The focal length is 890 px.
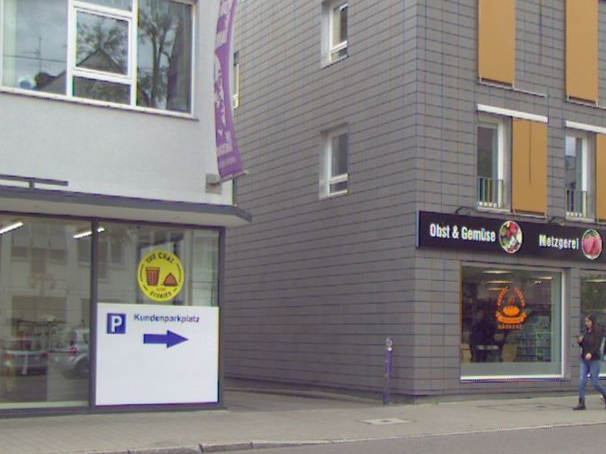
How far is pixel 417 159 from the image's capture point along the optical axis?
16854 mm

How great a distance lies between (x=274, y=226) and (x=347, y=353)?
412 centimetres

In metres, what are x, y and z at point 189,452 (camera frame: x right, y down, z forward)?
(-1.32, 2.51, 10.15)

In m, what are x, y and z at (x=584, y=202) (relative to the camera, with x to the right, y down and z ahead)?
(6.07, -0.48, 19.42)

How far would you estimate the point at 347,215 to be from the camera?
18397 mm

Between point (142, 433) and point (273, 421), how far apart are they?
2284 millimetres

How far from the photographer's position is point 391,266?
17112mm

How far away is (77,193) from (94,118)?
180cm

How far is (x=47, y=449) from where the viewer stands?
9601 mm

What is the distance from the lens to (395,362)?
16.7 meters

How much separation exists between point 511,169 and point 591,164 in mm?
2400

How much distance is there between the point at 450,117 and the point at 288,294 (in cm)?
549

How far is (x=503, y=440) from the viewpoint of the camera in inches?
423

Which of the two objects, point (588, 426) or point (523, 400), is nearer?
point (588, 426)

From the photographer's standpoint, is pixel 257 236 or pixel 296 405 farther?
pixel 257 236

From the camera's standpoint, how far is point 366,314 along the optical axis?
1763 centimetres

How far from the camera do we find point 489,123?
18396 millimetres

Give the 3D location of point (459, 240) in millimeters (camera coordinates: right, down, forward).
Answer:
(3020, 262, 17335)

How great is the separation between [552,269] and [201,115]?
28.0ft

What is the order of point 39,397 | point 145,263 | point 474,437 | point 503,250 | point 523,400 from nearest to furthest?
point 474,437, point 39,397, point 145,263, point 523,400, point 503,250

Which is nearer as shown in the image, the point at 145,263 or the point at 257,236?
the point at 145,263

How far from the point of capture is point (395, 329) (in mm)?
16763

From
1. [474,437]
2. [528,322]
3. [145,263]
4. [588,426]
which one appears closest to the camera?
[474,437]
